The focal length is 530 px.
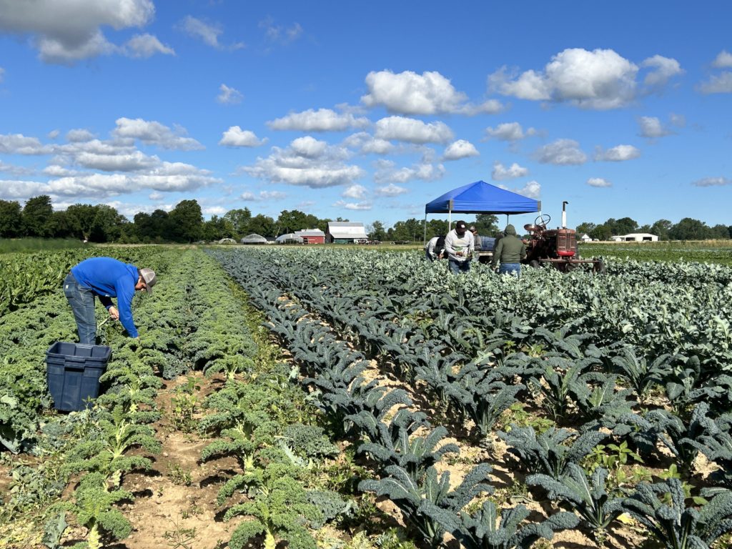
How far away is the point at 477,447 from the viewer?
4.67 metres

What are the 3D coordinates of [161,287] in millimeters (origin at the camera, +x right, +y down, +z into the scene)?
(-4557, 295, 11875)

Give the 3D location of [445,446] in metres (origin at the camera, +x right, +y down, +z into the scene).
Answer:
(0.57, 1.22, 3.78)

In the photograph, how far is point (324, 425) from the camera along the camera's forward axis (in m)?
5.08

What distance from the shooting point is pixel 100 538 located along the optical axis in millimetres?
3467

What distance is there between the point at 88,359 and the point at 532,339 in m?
5.23

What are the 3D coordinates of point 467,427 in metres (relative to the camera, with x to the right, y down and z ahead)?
(0.98, 1.47, 5.13)

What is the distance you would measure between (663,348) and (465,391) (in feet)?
8.14

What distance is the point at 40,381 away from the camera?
5.39m

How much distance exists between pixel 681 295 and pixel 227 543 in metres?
7.17

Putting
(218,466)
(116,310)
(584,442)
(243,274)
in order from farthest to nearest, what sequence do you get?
1. (243,274)
2. (116,310)
3. (218,466)
4. (584,442)

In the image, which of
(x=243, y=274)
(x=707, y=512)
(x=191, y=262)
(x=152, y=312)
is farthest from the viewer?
(x=191, y=262)

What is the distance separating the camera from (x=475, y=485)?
318cm

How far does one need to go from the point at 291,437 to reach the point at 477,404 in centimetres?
168

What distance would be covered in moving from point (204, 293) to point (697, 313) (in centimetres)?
913

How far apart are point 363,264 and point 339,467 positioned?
39.0 ft

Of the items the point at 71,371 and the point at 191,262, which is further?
the point at 191,262

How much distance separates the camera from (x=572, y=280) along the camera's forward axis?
1023 centimetres

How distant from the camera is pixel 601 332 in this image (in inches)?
270

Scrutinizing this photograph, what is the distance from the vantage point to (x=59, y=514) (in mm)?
3492

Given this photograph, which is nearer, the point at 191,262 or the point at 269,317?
the point at 269,317

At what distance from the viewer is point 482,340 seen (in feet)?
22.7

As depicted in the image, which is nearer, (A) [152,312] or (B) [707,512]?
(B) [707,512]
